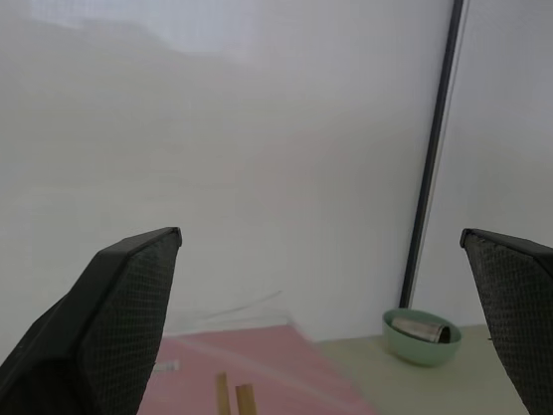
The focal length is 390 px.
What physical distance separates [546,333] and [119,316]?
0.250 feet

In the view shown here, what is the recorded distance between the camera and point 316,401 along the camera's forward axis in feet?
1.584

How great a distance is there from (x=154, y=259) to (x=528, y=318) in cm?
7.7

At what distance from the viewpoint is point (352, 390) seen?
0.518 m

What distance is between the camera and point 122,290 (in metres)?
0.070

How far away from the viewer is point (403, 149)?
83.1 centimetres

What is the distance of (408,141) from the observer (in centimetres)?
83.0

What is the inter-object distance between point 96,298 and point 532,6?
99.8 centimetres

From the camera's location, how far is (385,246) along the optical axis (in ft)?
2.844

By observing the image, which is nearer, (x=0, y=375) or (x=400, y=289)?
(x=0, y=375)

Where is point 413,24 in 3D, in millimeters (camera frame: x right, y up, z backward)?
(273, 366, -778)

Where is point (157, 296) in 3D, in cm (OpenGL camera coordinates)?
(-2.6, -1.9, -8.6)

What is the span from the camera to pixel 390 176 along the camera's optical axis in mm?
835

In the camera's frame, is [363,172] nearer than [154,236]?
No

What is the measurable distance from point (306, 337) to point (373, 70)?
52.3 cm

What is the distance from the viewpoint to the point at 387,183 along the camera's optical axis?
0.836m

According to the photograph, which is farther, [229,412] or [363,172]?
[363,172]

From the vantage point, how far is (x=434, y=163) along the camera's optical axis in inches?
33.13

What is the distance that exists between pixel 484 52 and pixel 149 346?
91.1 centimetres

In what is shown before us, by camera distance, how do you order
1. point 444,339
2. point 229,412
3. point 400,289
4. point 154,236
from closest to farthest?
point 154,236
point 229,412
point 444,339
point 400,289

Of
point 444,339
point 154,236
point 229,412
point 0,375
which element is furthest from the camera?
point 444,339

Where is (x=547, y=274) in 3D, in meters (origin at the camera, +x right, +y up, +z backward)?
(0.050, -0.012, -0.070)

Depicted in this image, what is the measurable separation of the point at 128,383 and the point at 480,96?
2.975ft
